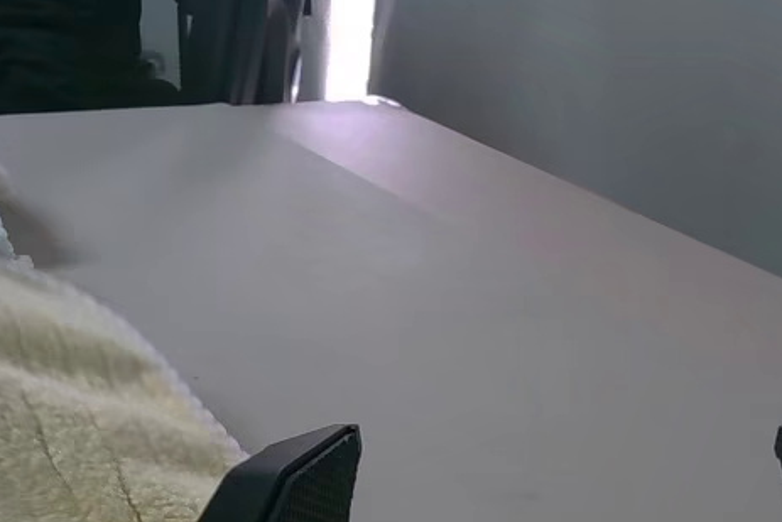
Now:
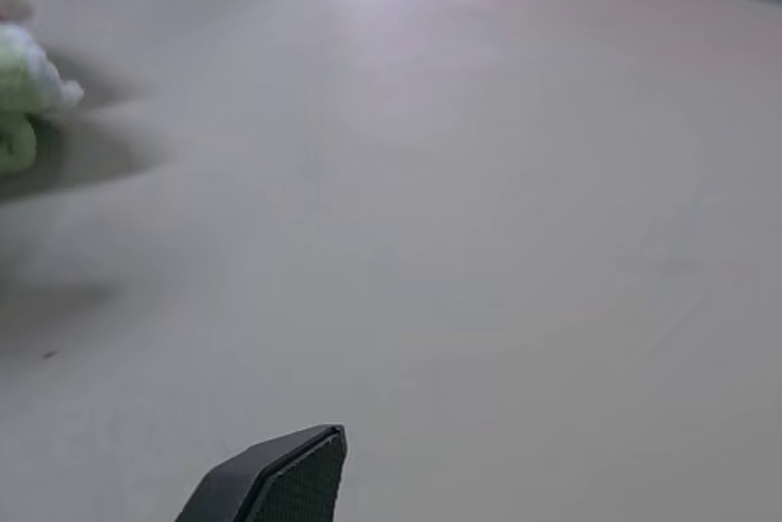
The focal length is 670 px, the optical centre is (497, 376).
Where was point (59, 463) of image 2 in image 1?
out of view
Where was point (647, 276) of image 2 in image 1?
[476, 503]
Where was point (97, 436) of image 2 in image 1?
out of view
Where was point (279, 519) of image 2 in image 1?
on the gripper
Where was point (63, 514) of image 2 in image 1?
out of view
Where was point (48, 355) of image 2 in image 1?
out of view
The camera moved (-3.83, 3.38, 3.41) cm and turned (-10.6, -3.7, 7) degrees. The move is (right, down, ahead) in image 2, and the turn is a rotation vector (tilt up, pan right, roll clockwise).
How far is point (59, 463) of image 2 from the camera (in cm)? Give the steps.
Same point in image 1: out of view, so can't triangulate
Depth: about 16.8 cm
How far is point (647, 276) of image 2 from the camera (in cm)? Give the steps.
Same point in image 1: (476, 503)
Lens distortion: small
Corrected for the turn = (476, 503) rotated by (10.6, 3.7, -7) degrees = (527, 377)
Shift in x = 527 - 647 = -120 px
Pixels from centre = 527 - 497 = 30 px
Depth = (focal length * move right - pixels from centre * move ahead) / shift = (670 * (-3.83) - 30 * 3.41) / (-120) = (-2566.1 - 102.3) / (-120) = -2668.4 / (-120) = 22.2 cm
